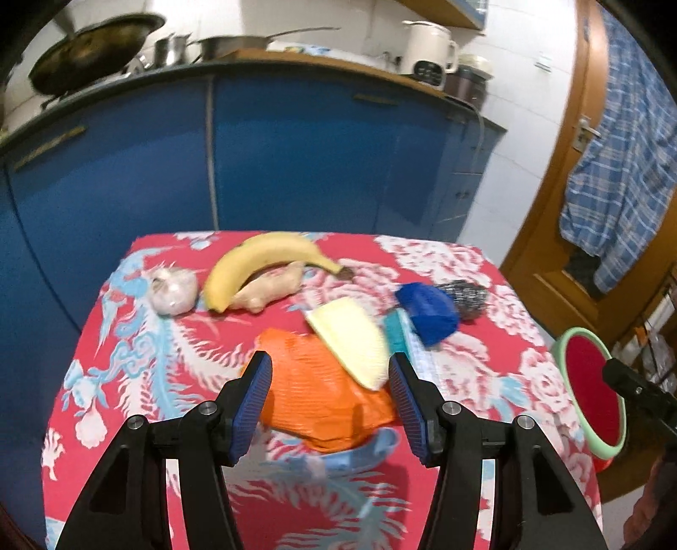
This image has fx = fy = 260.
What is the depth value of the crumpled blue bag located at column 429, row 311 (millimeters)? 197 millimeters
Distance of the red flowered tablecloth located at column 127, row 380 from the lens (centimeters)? 16.5 centimeters
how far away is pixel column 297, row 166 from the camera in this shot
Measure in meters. 0.490 meters
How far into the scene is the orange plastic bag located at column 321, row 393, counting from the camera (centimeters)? 17.1 centimeters
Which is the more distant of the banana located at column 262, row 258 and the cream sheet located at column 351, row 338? The banana
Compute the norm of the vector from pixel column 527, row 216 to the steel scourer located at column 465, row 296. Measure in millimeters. 1110 millimeters
